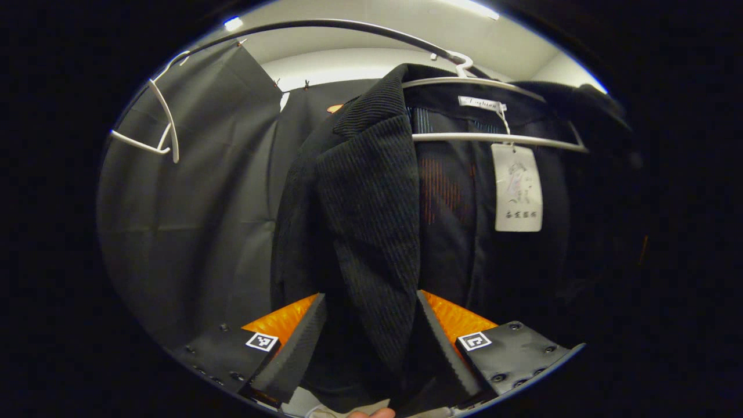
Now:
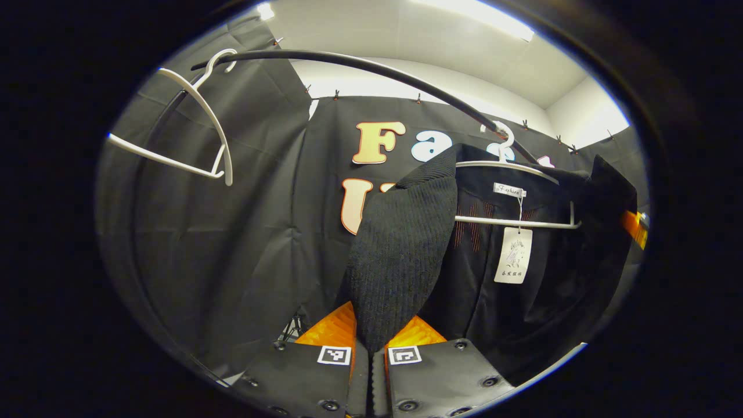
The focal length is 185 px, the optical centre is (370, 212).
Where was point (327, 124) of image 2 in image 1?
[298, 113]
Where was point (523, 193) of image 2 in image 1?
[502, 106]
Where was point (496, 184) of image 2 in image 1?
[461, 98]
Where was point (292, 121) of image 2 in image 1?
[262, 113]
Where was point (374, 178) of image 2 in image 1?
hidden
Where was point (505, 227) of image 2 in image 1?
[491, 145]
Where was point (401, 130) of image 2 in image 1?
hidden
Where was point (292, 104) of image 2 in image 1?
[260, 97]
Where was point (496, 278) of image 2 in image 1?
[498, 225]
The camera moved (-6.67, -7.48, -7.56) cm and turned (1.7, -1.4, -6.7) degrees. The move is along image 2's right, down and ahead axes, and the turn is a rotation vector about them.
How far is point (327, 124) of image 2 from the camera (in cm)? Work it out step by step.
Match in image 1: (298, 113)
Lens distortion: too large to triangulate
Depth by eye ~ 105.7 cm
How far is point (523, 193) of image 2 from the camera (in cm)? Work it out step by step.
Match in image 1: (502, 106)
Lens distortion: too large to triangulate
Depth by eye ~ 20.2 cm
